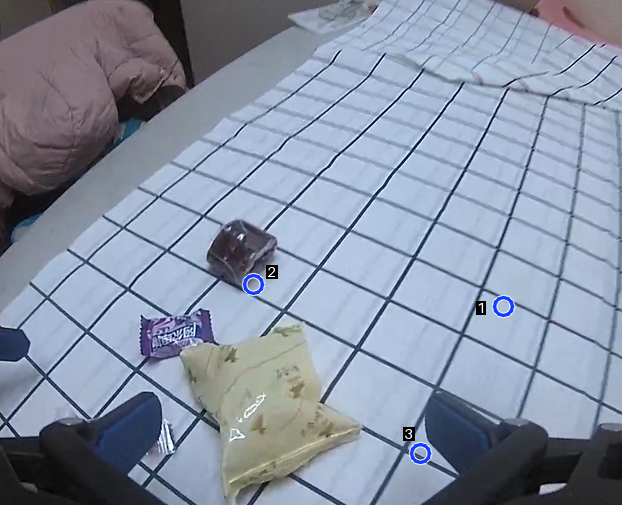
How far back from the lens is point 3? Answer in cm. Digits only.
19.4
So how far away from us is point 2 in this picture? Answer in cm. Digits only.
26.9
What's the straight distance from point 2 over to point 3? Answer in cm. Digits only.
14.0
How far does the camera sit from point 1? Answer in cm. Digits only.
25.4
